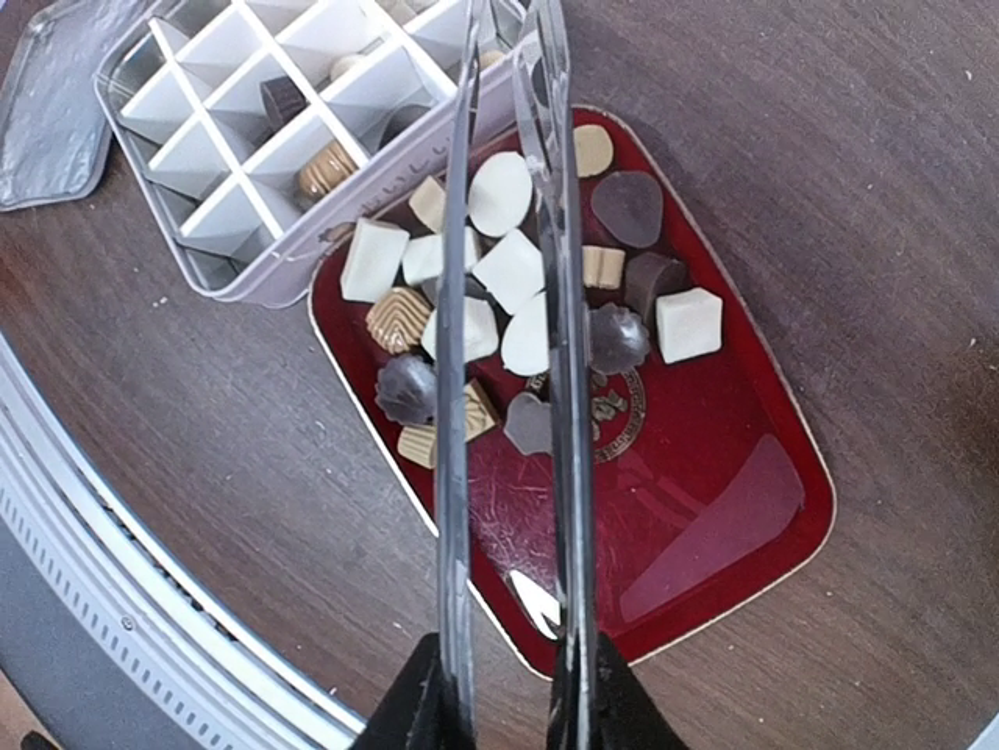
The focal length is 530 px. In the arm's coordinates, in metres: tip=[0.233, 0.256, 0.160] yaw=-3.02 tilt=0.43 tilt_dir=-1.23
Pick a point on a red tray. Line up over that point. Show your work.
Red tray: at (715, 499)
Where the gripper would land: (546, 490)
Gap right in the picture ≈ 0.081 m
Gap up in the picture ≈ -0.008 m
Picture right, in the arm's axes = (cos(yaw), sin(yaw)) = (cos(-3.02), sin(-3.02)) = (-0.993, -0.121)
Picture up, in the arm's axes = (-sin(yaw), cos(yaw)) = (0.121, -0.993)
Move = gap right · picture right + gap up · picture up = 0.081 · (-0.993, -0.121) + (-0.008) · (0.121, -0.993) = (-0.081, -0.002) m
New position = tip + move = (0.233, 0.256) + (-0.081, -0.002) = (0.152, 0.254) m
Length of the move = √((-0.081)² + (-0.002)²) = 0.081 m
Lined up before moving (within 0.02 m)? 0.081 ≥ 0.02, so no
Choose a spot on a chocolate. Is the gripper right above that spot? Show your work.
Chocolate: at (626, 202)
Where the gripper would land: (546, 490)
Gap right in the picture ≈ 0.037 m
Gap up in the picture ≈ 0.125 m
Picture right, in the arm's axes = (cos(yaw), sin(yaw)) = (cos(-3.02), sin(-3.02)) = (-0.993, -0.121)
Picture up, in the arm's axes = (-sin(yaw), cos(yaw)) = (0.121, -0.993)
Move = gap right · picture right + gap up · picture up = 0.037 · (-0.993, -0.121) + 0.125 · (0.121, -0.993) = (-0.022, -0.129) m
New position = tip + move = (0.233, 0.256) + (-0.022, -0.129) = (0.211, 0.127) m
Length of the move = √((-0.022)² + (-0.129)²) = 0.131 m
Lined up (within 0.02 m)? 0.131 ≥ 0.02, so no
